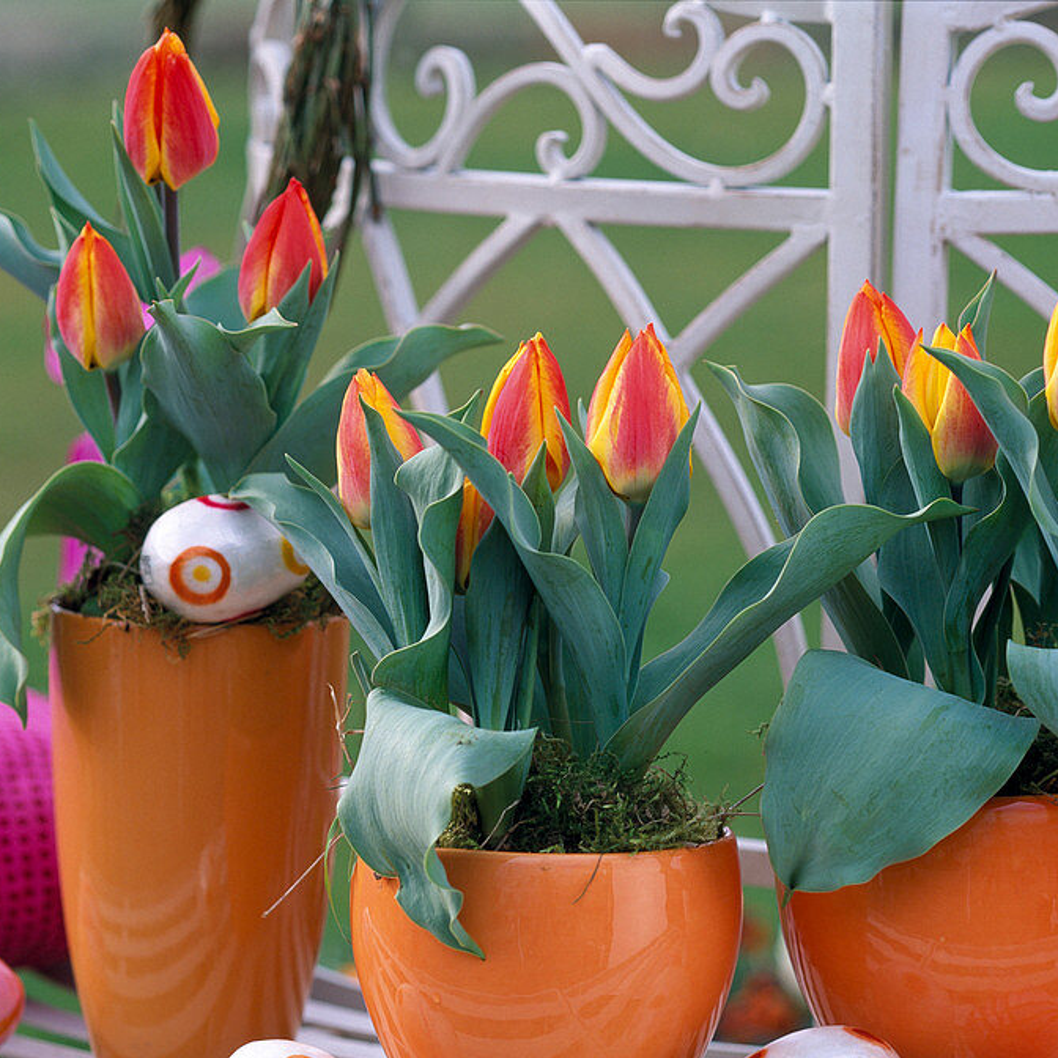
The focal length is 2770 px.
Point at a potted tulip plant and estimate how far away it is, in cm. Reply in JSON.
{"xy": [175, 586], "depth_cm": 83.9}
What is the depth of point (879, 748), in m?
0.760
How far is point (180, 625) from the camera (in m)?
0.856
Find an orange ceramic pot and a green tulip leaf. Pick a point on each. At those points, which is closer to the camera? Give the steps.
Orange ceramic pot: at (191, 833), depth ≈ 87.5 cm
Green tulip leaf: at (756, 614), depth ≈ 75.9 cm
Depths: 75.9 < 87.5
Answer: green tulip leaf
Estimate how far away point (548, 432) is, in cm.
76.9
